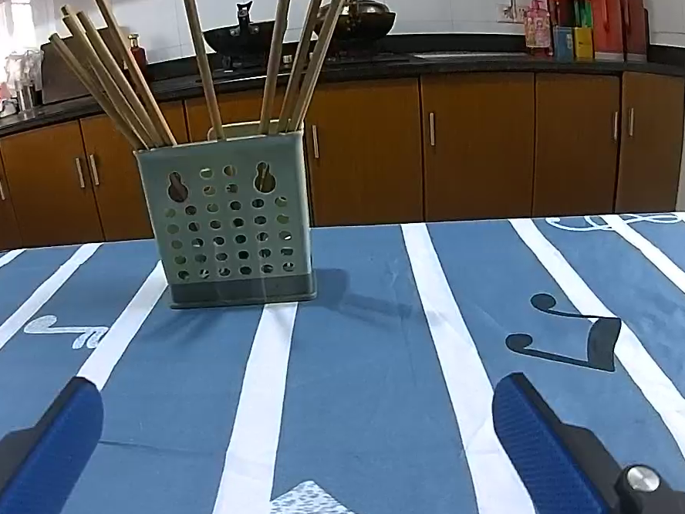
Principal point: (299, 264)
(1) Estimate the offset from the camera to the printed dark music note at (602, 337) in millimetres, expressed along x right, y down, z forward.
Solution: [228, 65, 298]
